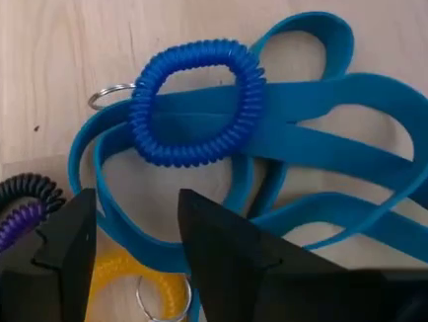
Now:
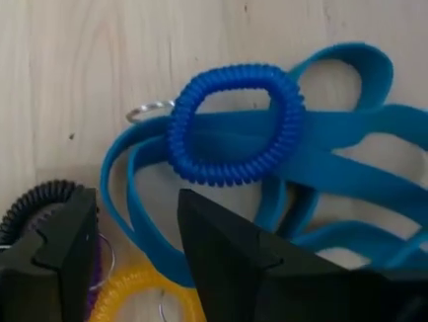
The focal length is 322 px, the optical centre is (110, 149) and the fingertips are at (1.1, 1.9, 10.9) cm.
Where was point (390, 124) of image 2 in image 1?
[354, 92]
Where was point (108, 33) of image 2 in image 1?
[67, 18]
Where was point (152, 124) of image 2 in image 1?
[116, 110]
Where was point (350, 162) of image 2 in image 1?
[318, 133]
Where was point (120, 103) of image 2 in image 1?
[84, 91]
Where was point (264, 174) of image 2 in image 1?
[230, 151]
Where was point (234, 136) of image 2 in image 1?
[196, 115]
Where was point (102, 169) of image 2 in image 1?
[69, 159]
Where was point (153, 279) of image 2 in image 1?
[128, 266]
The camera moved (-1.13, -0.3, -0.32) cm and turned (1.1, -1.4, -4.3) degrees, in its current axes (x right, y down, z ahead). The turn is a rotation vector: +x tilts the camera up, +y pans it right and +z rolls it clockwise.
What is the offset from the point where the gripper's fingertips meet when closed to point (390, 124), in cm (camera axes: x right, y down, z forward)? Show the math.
In image 1: (354, 92)
Lens distortion: small
Without the rotation = (354, 92) rotated by (-1.1, 1.4, 4.3) degrees = (369, 116)
Shift in x = 369 - 390 = -21 px
Pixels from centre = 369 - 110 = 259 px
Depth = (focal length * move right - pixels from centre * move ahead) / shift = (322 * (-1.13) - 259 * (-0.32)) / (-21) = (-363.86 - (-82.88)) / (-21) = -280.98 / (-21) = 13.4 cm
Right of the camera ≈ 11.8 cm
Down from the camera ≈ -1.1 cm
From the fingertips = (right, down, depth) - fingertips = (11.8, -1.1, 13.4) - (1.1, 1.9, 10.9) = (10.7, -3.0, 2.5) cm
Would the fingertips close on that exact spot? no
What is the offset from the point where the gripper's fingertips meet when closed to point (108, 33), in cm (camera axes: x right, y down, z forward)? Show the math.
In image 1: (67, 18)
Lens distortion: small
Without the rotation = (67, 18) rotated by (-1.1, 1.4, 4.3) degrees = (85, 23)
Shift in x = 85 - 108 = -23 px
Pixels from centre = 85 - 110 = -25 px
Depth = (focal length * move right - pixels from centre * move ahead) / shift = (322 * (-1.13) - (-25) * (-0.32)) / (-23) = (-363.86 - 8) / (-23) = -371.86 / (-23) = 16.2 cm
Right of the camera = (x - centre x) * depth / focal length = (108 - 110) * 16.2 / 322 = -0.1 cm
Down from the camera = (y - centre y) * depth / focal length = (33 - 149) * 16.2 / 322 = -5.8 cm
From the fingertips = (right, down, depth) - fingertips = (-0.1, -5.8, 16.2) - (1.1, 1.9, 10.9) = (-1.2, -7.7, 5.3) cm
Would the fingertips close on that exact spot? no
